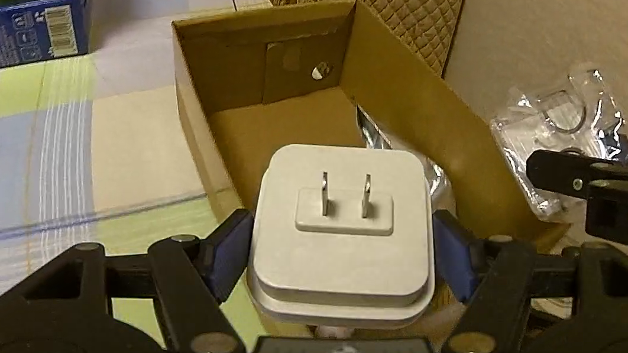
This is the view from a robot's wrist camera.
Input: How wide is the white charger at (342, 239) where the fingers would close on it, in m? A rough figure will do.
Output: Around 0.05 m, I'd say.
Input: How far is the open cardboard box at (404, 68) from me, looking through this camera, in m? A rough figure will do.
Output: 0.44 m, roughly.
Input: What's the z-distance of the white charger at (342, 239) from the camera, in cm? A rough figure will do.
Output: It's roughly 12 cm from the lens.
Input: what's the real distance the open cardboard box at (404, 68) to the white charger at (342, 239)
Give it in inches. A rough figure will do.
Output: The distance is about 13 in.
